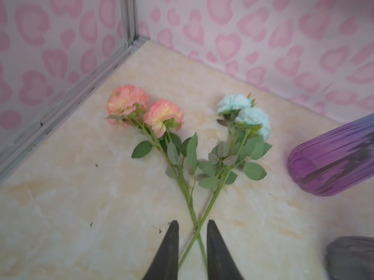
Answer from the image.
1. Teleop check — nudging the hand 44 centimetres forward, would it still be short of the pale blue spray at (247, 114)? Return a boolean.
False
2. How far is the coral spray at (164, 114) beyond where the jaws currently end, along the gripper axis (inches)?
8.3 inches ahead.
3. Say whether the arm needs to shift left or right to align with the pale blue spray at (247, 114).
Hmm, right.
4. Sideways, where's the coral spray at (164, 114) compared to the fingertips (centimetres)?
Roughly 4.7 centimetres left for the coral spray at (164, 114).
